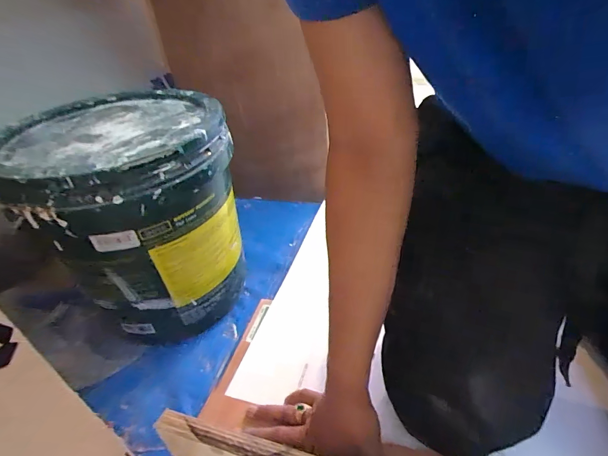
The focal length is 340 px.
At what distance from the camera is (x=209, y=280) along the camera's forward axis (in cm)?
53.8

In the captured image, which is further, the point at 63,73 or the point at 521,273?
the point at 63,73

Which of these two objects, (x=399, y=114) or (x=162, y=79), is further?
(x=162, y=79)

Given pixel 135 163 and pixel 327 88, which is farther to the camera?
pixel 135 163

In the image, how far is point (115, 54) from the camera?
2.872ft

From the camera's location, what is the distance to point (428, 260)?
357mm

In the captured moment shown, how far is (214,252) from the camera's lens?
526 mm

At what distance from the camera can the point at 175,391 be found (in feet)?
1.664

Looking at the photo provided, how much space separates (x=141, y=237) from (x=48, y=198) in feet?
0.335

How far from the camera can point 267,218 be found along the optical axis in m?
0.819

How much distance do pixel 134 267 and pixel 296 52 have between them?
1.725 ft

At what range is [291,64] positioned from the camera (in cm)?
72.0

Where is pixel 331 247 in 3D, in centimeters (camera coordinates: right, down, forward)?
(2.8, 2.0, 35.0)

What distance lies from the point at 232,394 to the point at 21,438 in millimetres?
224

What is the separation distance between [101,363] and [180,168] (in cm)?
33.8

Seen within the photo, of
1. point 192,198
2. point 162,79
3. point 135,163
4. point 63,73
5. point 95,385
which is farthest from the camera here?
point 162,79

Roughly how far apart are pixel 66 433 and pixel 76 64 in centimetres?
65.0

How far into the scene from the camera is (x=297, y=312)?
1.950 ft

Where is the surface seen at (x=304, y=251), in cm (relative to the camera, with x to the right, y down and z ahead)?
(0.2, 4.7, 69.2)

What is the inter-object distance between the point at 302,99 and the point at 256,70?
11.2 centimetres

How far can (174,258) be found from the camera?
0.473m

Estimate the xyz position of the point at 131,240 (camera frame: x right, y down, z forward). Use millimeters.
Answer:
(-212, 15, 433)

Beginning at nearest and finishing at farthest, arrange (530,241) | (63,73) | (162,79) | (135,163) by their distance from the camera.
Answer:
(530,241) < (135,163) < (63,73) < (162,79)
